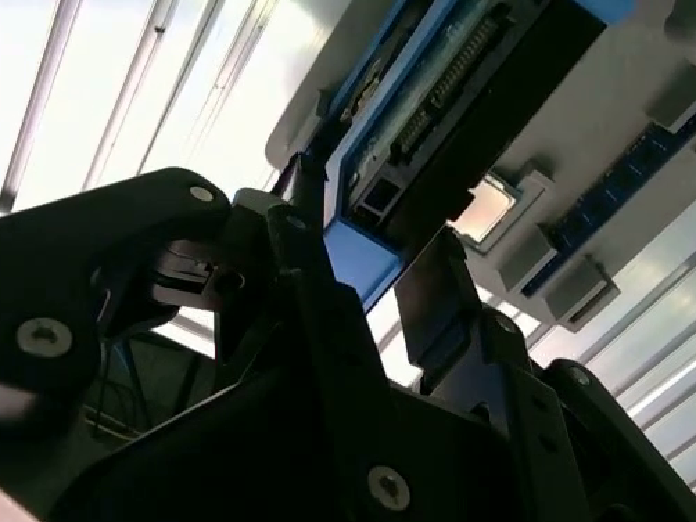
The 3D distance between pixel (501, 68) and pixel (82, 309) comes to ten centimetres.
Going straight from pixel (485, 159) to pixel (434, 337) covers four centimetres.
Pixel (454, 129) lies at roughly thirteen centimetres from the camera.
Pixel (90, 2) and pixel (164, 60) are four centimetres apart.
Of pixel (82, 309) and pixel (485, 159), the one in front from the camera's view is pixel (82, 309).
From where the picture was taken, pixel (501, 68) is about twelve centimetres away.
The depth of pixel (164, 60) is twenty-seven centimetres.
